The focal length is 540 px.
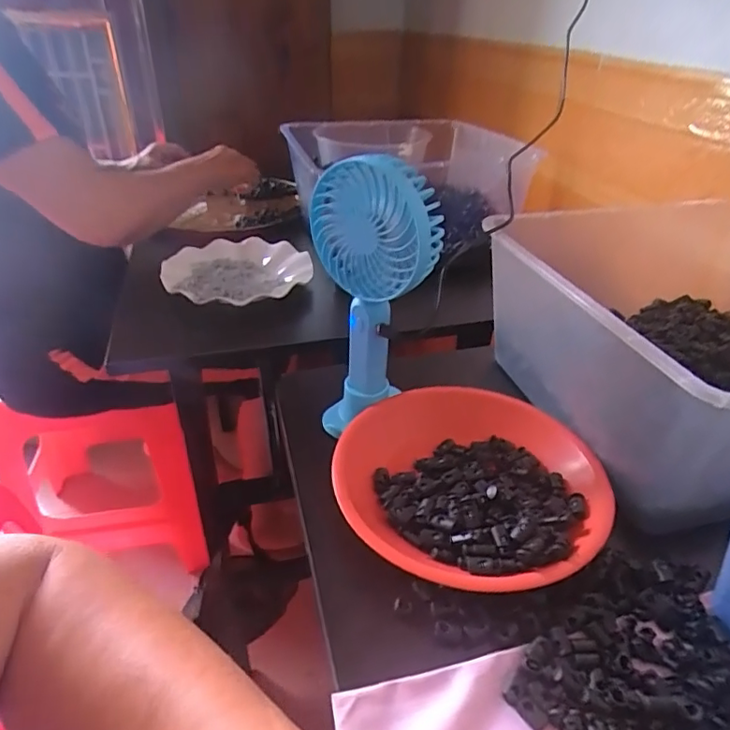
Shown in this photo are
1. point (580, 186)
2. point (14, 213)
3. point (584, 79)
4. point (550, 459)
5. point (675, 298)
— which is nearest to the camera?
point (550, 459)

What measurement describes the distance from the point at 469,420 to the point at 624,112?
0.551m

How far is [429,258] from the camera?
376mm

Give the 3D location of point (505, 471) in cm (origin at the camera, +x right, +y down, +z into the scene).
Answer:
(11.0, 8.3, 42.1)

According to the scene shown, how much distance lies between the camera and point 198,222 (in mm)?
895

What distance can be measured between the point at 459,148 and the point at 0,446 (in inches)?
39.39

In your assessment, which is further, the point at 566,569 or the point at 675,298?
the point at 675,298

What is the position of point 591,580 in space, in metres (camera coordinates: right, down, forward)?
(0.143, 0.136, 0.340)

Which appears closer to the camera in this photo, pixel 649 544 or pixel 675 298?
pixel 649 544

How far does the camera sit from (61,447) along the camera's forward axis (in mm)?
1508

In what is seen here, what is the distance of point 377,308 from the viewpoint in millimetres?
412

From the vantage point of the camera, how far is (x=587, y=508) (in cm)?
37.6

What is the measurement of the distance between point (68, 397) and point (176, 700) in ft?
2.628

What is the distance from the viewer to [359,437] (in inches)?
17.06

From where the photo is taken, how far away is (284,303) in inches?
25.57

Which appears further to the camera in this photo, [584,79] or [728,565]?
[584,79]

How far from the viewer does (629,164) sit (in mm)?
769

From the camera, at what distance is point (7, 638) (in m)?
0.269

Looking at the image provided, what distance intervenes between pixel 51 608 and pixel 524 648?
0.830ft

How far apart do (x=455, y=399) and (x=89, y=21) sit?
1037 mm

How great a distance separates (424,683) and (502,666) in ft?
0.147

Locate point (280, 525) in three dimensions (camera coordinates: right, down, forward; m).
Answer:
(-0.192, 0.365, 1.228)

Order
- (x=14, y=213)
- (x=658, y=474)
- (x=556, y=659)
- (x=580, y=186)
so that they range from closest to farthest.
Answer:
(x=556, y=659)
(x=658, y=474)
(x=14, y=213)
(x=580, y=186)
